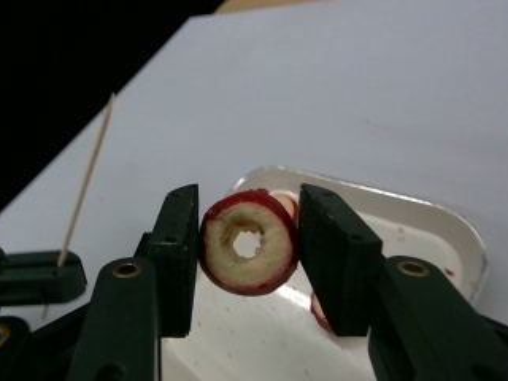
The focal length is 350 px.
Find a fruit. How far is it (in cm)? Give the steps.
Pixel: (250, 273)
Opposite edges: (247, 191), (247, 294)
Span in the image = 294 - 191 = 103 px
Real span ≈ 2.4 cm
Distance from the camera = focal length * real span / span in the image = 350 * 2.4 / 103 = 8.2 cm
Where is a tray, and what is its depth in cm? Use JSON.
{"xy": [256, 338], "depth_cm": 18.9}
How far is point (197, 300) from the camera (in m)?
0.222
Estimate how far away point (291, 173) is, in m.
0.230
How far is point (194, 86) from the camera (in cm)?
41.3
